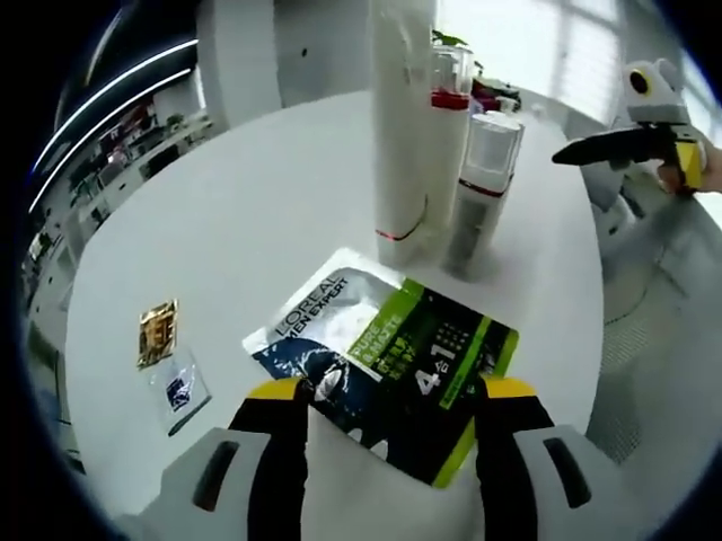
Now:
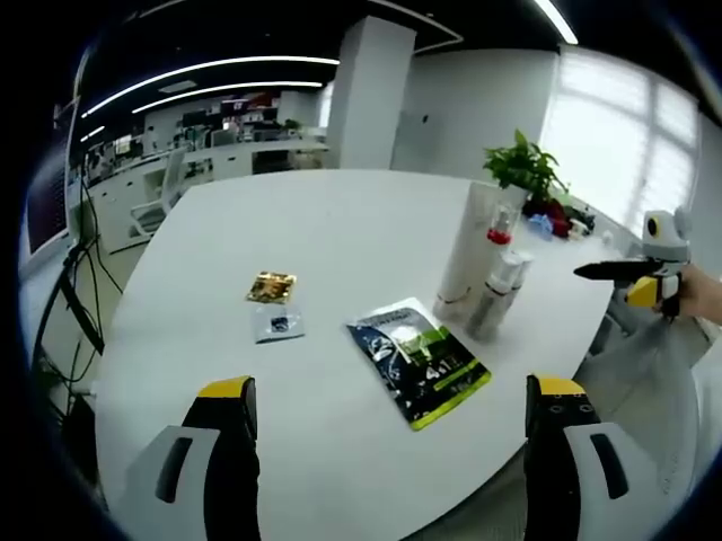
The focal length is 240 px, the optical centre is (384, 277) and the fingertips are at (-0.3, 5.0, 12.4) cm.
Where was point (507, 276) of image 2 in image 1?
[500, 157]
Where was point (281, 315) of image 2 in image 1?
[173, 377]
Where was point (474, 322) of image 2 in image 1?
[457, 255]
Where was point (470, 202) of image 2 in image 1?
[384, 37]
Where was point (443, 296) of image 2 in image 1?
[389, 231]
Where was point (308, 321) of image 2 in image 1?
[206, 370]
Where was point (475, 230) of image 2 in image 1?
[407, 84]
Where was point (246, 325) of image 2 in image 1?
[151, 411]
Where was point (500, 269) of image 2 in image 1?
[481, 149]
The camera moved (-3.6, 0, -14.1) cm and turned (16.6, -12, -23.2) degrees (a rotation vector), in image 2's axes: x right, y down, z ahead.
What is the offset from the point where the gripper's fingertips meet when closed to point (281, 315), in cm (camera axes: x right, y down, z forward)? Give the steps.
Same point in image 1: (173, 377)
Lens distortion: too large to triangulate
Estimated depth ≈ 28.1 cm
Right of the camera ≈ -13.2 cm
Down from the camera ≈ 4.8 cm
From the fingertips = (right, down, depth) − fingertips = (-13.2, 4.8, 28.1) − (-0.3, 5.0, 12.4) = (-12.9, -0.2, 15.7) cm
Would the fingertips close on that exact spot? no
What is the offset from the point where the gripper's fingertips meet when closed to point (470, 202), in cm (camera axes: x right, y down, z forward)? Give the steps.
Same point in image 1: (384, 37)
Lens distortion: too large to triangulate
Estimated depth ≈ 22.6 cm
Right of the camera ≈ 8.9 cm
Down from the camera ≈ -7.8 cm
From the fingertips = (right, down, depth) − fingertips = (8.9, -7.8, 22.6) − (-0.3, 5.0, 12.4) = (9.2, -12.8, 10.2) cm
Would the fingertips close on that exact spot? no
